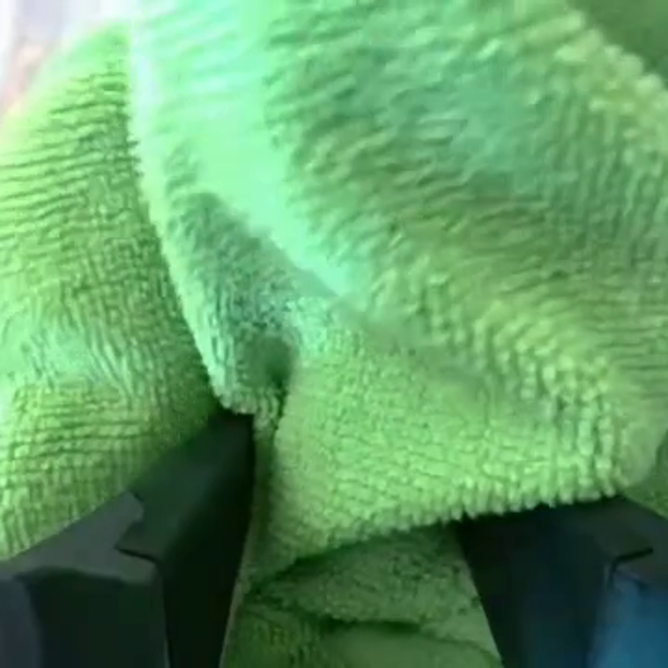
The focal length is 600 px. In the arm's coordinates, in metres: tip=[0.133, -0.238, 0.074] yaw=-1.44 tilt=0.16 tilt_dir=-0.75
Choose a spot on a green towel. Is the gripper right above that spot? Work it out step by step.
Green towel: at (448, 279)
Where the gripper would land: (356, 443)
Gap right in the picture ~ 0.006 m
Gap up in the picture ~ 0.035 m
Picture right, in the arm's axes = (cos(yaw), sin(yaw)) = (cos(-1.44), sin(-1.44)) = (0.130, -0.991)
Picture up, in the arm's axes = (-sin(yaw), cos(yaw)) = (0.991, 0.130)
Move = gap right * picture right + gap up * picture up = 0.006 * (0.130, -0.991) + 0.035 * (0.991, 0.130) = (0.035, -0.001) m
New position = tip + move = (0.133, -0.238) + (0.035, -0.001) = (0.168, -0.239) m
Distance to move = sqrt(0.035**2 + (-0.001)**2) = 0.035 m
Lined up (within 0.02 m)? 0.035 >= 0.02, so no
